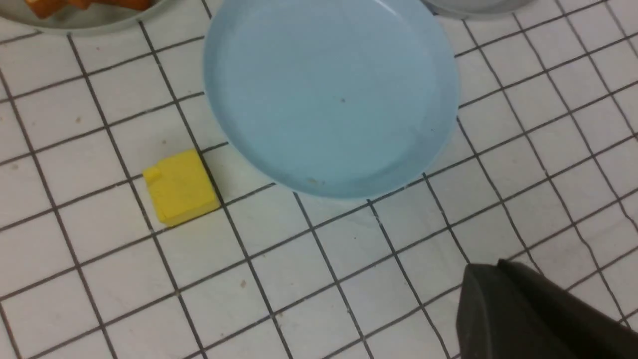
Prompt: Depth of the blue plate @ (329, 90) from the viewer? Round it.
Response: Roughly 35 cm

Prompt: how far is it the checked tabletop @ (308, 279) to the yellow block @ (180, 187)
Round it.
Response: Roughly 11 cm

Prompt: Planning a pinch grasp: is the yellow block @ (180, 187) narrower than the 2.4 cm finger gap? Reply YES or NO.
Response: NO

